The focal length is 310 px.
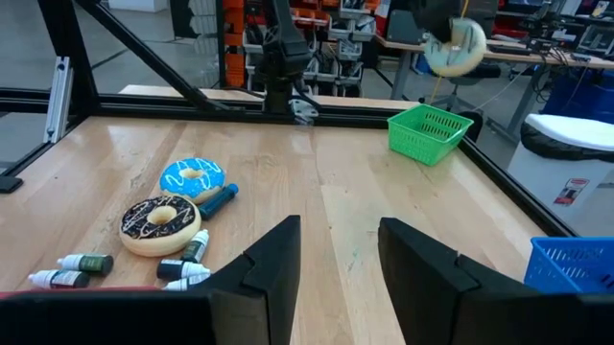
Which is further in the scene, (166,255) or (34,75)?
(34,75)

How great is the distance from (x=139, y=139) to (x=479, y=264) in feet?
1.87

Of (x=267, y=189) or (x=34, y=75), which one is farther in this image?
(x=34, y=75)

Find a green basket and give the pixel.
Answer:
(432, 132)

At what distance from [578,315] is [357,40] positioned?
2.19 meters

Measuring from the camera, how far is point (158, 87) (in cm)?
72.1

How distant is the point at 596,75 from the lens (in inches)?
92.37

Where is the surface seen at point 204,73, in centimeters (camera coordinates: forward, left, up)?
(272.3, 91.3, 88.8)

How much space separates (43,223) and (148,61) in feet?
1.06

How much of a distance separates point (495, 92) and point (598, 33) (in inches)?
81.10

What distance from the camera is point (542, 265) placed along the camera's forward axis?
310 millimetres

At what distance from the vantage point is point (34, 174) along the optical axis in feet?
1.39

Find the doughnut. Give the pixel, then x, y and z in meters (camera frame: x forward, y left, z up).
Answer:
(456, 48), at (0.451, -0.217, 0.184)

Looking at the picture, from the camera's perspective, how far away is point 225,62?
2524 millimetres

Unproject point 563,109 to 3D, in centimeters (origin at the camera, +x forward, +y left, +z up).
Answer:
(242.8, -202.0, 50.9)

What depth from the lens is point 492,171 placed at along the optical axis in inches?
20.72

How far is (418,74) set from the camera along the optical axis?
149.72 inches

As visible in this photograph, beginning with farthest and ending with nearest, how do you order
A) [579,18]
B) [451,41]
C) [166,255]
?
1. [579,18]
2. [451,41]
3. [166,255]

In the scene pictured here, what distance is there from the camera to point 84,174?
43.3 cm
